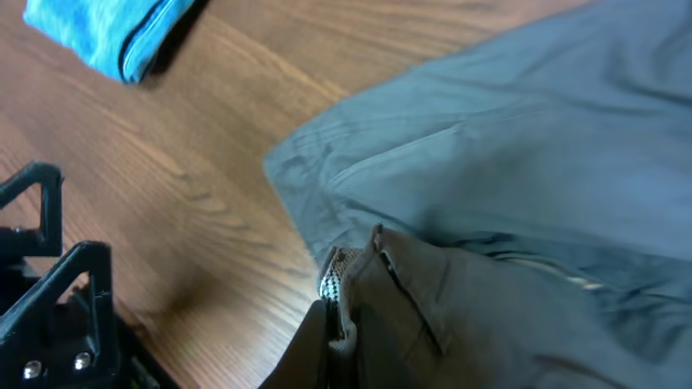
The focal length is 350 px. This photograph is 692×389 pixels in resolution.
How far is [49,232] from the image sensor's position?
0.246 m

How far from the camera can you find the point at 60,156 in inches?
18.69

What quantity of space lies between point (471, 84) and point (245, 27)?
0.246m

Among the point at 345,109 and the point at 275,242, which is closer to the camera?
the point at 345,109

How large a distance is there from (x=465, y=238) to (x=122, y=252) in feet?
1.317

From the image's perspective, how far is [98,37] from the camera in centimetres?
38.1

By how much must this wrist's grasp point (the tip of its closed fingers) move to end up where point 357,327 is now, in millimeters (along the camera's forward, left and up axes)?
(-17, -3, 5)

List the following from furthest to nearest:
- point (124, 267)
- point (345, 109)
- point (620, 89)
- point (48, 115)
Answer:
point (48, 115)
point (124, 267)
point (345, 109)
point (620, 89)

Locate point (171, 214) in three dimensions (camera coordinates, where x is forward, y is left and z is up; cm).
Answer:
(39.9, 19.6, -2.4)

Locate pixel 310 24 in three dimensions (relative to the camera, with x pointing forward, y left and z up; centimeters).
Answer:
(33.8, 3.1, 16.4)

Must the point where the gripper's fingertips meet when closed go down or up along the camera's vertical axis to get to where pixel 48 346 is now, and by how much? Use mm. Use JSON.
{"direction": "down", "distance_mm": 42}

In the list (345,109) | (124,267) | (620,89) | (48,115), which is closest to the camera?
(620,89)

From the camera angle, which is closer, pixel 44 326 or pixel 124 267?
pixel 44 326

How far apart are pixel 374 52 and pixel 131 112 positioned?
0.309 meters

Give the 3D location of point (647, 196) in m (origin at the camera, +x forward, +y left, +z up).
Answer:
(0.200, -0.175, -0.002)

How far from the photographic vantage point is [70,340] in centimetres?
18.4

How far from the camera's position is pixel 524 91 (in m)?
0.240

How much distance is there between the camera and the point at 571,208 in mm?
214

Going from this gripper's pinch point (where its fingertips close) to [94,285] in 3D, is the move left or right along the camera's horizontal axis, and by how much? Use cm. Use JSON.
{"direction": "left", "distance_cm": 13.0}

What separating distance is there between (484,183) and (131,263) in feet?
1.341

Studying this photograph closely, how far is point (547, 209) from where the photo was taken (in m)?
0.219

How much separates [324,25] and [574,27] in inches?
8.09

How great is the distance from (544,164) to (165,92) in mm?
393

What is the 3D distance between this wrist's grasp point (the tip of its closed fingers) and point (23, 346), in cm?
16.8

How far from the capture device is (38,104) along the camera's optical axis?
0.494 m

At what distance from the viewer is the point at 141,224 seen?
1.367 ft

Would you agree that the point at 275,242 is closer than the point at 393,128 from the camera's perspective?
No
